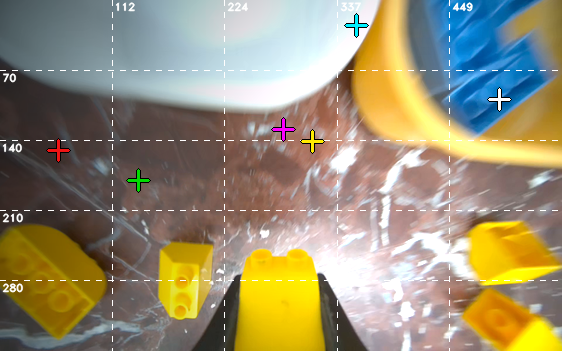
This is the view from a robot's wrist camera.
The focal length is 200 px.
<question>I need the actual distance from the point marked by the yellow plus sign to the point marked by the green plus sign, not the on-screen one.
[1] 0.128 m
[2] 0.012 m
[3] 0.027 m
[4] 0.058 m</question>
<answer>[1] 0.128 m</answer>
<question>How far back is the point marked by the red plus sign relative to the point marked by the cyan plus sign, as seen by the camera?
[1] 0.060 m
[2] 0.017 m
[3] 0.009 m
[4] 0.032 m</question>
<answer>[1] 0.060 m</answer>
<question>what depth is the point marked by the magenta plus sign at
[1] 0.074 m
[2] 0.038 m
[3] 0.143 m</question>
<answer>[3] 0.143 m</answer>
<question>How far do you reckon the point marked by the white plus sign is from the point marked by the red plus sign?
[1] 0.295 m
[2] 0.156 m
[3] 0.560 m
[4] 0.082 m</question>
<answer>[1] 0.295 m</answer>
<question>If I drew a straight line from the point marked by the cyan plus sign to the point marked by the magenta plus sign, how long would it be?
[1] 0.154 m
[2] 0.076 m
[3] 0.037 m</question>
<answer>[2] 0.076 m</answer>
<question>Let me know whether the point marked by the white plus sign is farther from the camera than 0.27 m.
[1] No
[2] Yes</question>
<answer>[1] No</answer>
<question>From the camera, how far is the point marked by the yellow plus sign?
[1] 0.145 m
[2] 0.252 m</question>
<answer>[1] 0.145 m</answer>
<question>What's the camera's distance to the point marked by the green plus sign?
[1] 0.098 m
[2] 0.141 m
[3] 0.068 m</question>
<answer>[2] 0.141 m</answer>
